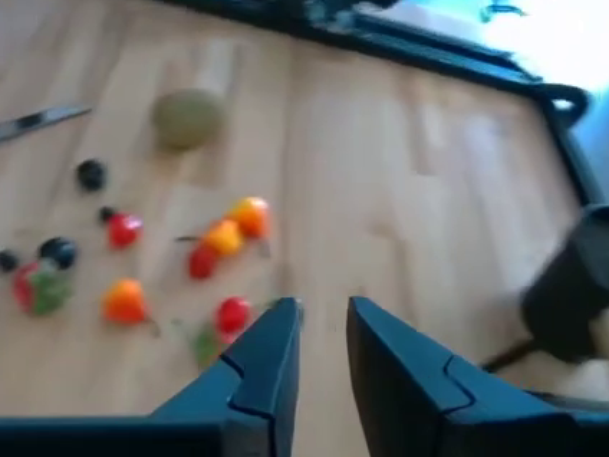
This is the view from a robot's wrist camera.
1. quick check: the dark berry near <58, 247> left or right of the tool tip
Left
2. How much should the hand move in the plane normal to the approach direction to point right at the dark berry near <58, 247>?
17.2 cm to the left / 6.3 cm down
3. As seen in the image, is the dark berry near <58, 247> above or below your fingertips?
Above
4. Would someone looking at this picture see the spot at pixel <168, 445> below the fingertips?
Yes
